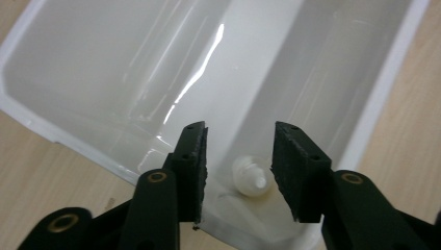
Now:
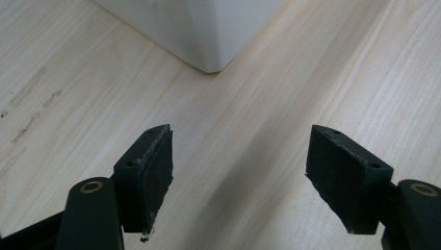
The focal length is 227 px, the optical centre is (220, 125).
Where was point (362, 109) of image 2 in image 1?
hidden
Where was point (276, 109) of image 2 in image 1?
hidden
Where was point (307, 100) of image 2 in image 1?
hidden
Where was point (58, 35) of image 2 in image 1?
hidden
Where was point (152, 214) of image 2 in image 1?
on the gripper
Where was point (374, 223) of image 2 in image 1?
on the gripper
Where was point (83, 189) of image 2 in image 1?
on the gripper
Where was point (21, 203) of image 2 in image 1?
out of view
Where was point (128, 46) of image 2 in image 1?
hidden
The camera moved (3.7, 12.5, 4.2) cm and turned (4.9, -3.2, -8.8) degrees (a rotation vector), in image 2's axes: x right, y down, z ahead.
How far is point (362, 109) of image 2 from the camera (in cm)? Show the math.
Same point in image 1: hidden, so can't triangulate
Estimated depth ≈ 15.8 cm
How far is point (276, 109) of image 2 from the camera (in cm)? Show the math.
Same point in image 1: hidden, so can't triangulate
Estimated depth ≈ 16.2 cm
